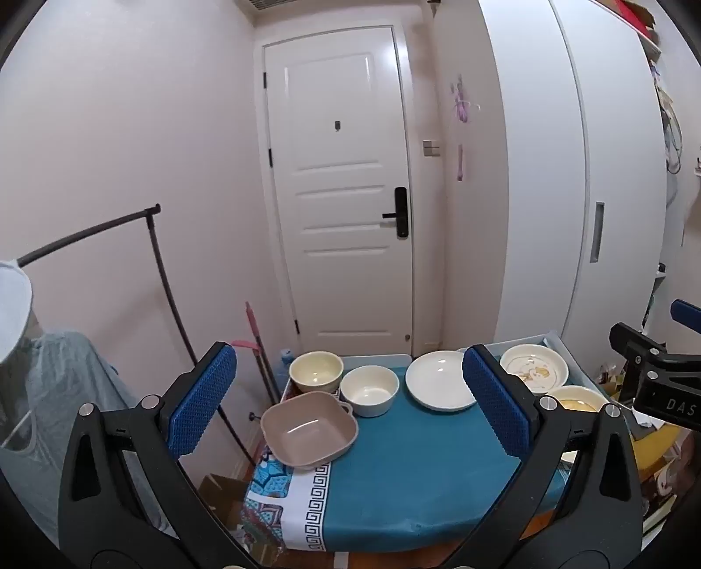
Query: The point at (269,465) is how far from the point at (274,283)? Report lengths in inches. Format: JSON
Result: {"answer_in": 51.9}
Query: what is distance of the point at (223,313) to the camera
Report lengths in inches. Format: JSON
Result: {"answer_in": 42.9}
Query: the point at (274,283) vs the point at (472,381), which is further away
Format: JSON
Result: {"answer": "point at (274,283)"}
